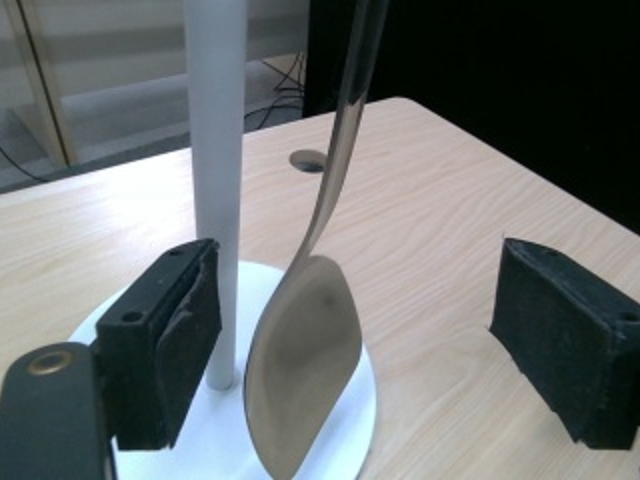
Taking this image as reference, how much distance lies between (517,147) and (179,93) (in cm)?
131.5

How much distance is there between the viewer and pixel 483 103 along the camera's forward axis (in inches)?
47.80

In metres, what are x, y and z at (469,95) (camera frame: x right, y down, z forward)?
(0.424, -0.414, 1.238)

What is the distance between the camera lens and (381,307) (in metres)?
0.36

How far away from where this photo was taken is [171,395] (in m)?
0.07

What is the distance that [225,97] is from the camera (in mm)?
141

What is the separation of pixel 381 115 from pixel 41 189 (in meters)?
0.43

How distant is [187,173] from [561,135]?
0.99 meters

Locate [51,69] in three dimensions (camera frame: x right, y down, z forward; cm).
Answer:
(-75.0, -47.7, 119.3)

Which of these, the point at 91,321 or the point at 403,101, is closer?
the point at 91,321

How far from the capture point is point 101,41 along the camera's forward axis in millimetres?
1238

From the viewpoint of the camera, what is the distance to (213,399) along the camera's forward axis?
27.3 centimetres

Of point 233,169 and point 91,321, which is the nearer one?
point 233,169

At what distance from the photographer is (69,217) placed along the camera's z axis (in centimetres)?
38.2

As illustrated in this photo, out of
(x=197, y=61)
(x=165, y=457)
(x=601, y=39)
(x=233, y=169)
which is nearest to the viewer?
(x=197, y=61)

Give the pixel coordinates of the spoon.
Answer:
(305, 371)

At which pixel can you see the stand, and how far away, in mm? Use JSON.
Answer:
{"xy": [215, 181], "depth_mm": 165}

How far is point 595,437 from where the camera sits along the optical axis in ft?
0.24

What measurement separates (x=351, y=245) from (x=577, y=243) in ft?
0.83
